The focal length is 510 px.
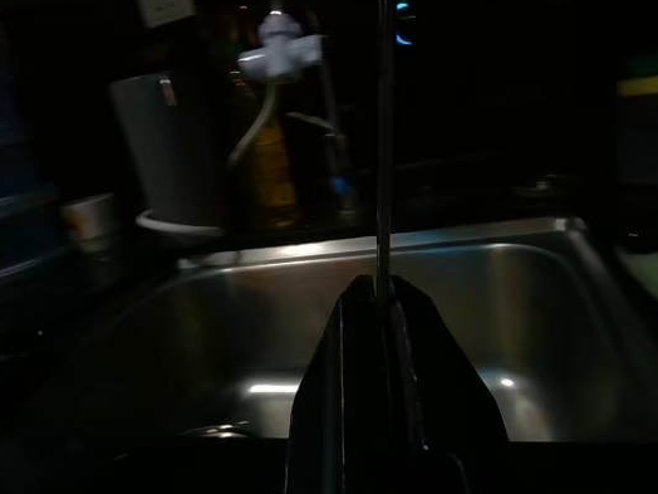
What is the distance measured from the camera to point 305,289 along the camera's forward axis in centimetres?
63.4

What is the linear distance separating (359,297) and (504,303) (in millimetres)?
493

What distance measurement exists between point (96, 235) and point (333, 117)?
0.42 meters

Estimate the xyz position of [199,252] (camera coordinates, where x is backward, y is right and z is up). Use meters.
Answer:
(-0.695, -0.177, -0.005)

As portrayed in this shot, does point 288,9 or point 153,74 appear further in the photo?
point 153,74

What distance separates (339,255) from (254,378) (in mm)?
211

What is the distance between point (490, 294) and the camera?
0.56m

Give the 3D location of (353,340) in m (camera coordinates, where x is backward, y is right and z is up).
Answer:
(-0.084, 0.004, -0.015)

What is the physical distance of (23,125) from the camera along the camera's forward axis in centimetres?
73.7

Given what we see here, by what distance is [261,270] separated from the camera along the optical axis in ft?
2.12

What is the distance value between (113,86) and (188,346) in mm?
350

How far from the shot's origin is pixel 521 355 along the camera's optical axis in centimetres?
55.1

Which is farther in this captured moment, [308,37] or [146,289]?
[146,289]

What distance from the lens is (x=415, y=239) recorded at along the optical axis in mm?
591

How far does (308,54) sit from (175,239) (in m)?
0.34

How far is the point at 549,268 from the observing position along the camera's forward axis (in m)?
0.50

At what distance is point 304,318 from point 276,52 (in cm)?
32.9

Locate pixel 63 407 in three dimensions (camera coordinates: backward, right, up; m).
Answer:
(-0.504, -0.259, -0.156)

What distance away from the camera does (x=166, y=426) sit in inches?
24.61

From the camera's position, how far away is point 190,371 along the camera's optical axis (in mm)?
663

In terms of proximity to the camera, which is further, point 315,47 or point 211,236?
point 211,236
